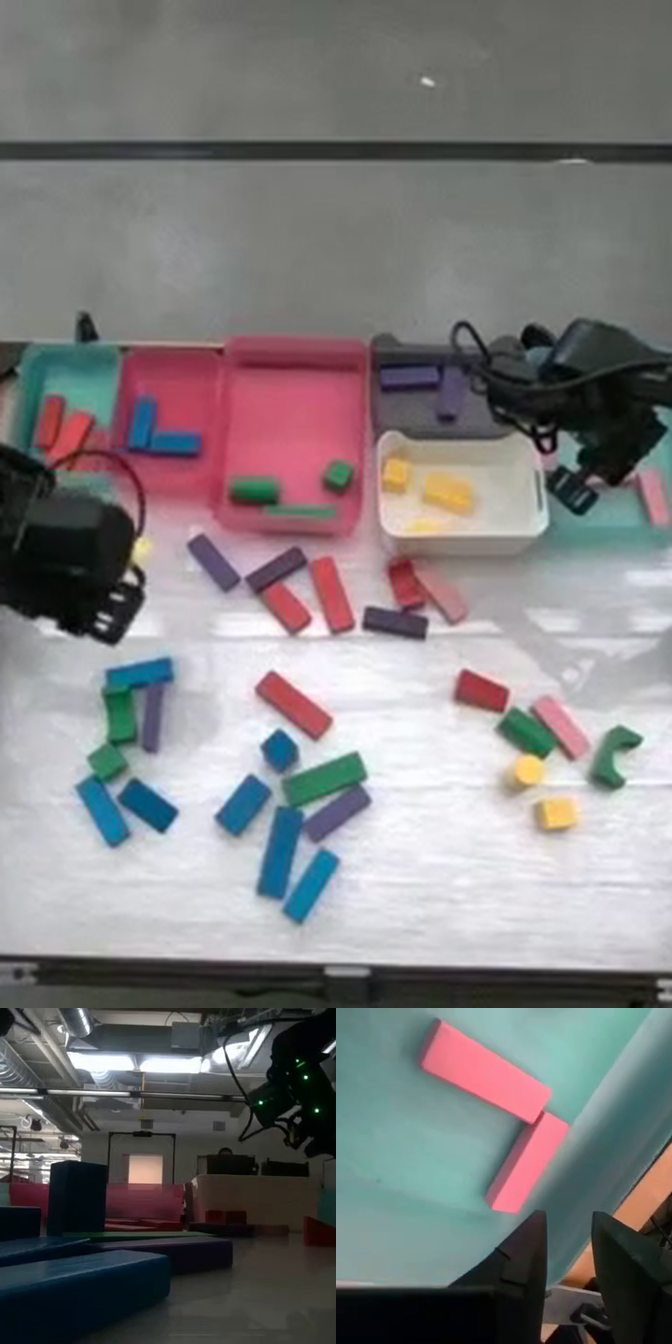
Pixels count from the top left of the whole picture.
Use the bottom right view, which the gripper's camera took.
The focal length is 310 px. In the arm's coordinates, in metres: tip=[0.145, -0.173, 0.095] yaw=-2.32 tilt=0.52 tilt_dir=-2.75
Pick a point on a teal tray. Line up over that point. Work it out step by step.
Teal tray: pixel (352, 1148)
Spot straight below the gripper: (475, 1124)
Offset right in the picture: about -0.068 m
Offset up in the picture: about 0.001 m
Picture right, in the arm's axes = (cos(yaw), sin(yaw)) = (cos(-2.32), sin(-2.32)) = (-0.681, -0.732)
Picture up, in the arm's axes = (-sin(yaw), cos(yaw)) = (0.732, -0.681)
Move = offset right * picture right + offset up * picture up = -0.068 * (-0.681, -0.732) + 0.001 * (0.732, -0.681) = (0.047, 0.049) m
New position = tip + move = (0.145, -0.173) + (0.047, 0.049) = (0.192, -0.124) m
Distance to move = sqrt(0.047^2 + 0.049^2) = 0.068 m
Lined up to begin with (within 0.02 m)? 0.068 >= 0.02, so no
